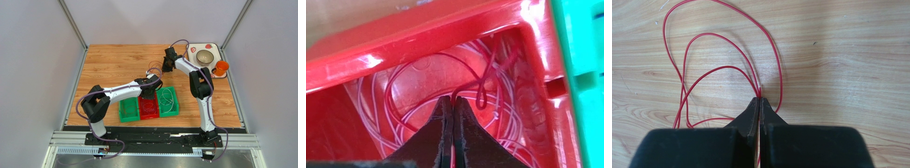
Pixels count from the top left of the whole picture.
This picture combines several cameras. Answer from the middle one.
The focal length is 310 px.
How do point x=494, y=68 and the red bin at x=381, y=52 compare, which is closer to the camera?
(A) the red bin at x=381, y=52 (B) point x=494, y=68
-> (A)
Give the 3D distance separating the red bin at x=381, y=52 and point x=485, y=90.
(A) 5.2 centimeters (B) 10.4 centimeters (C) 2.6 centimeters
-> (B)
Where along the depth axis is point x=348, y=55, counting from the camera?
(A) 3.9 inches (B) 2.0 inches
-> (A)
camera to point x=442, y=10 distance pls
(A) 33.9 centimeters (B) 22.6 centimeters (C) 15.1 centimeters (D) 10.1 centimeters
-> (C)
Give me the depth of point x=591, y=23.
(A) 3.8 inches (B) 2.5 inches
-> (A)
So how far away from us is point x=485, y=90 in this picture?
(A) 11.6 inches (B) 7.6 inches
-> (B)
